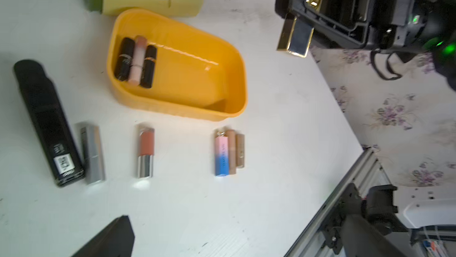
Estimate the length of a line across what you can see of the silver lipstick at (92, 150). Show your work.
Real span ≈ 7.6 cm
Endpoints: (89, 124), (96, 182)
Apparent span = sqrt((96 - 89)^2 + (182 - 124)^2) = 58 px
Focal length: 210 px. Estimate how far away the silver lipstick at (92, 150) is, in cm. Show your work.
Distance from the camera = focal length * real span / apparent span = 210 * 7.6 / 58 = 27.5 cm
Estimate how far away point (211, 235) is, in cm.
35.8
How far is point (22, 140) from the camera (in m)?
0.27
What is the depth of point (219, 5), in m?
0.58
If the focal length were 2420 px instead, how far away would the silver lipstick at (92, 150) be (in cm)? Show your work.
Distance from the camera = focal length * real span / apparent span = 2420 * 7.6 / 58 = 317.1 cm
